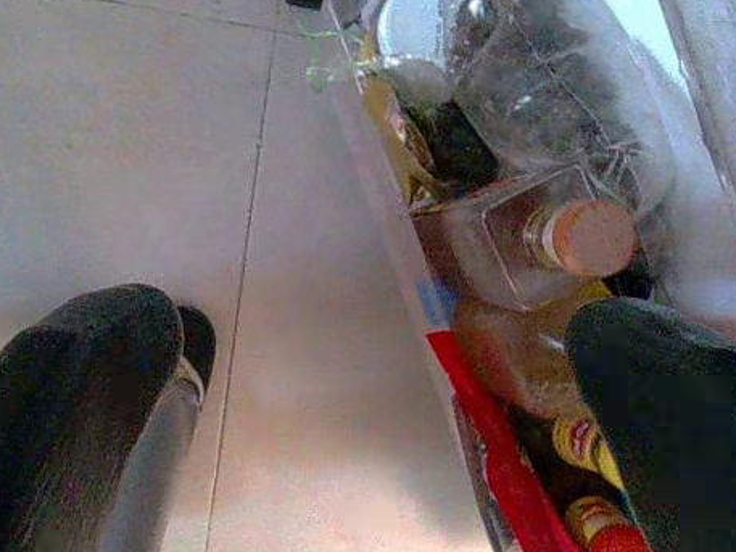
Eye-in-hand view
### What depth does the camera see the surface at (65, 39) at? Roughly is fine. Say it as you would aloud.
Twenty-two inches.

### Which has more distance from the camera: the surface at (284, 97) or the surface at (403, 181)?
The surface at (284, 97).

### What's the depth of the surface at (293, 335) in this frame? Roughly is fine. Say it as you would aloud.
Twenty-five inches.

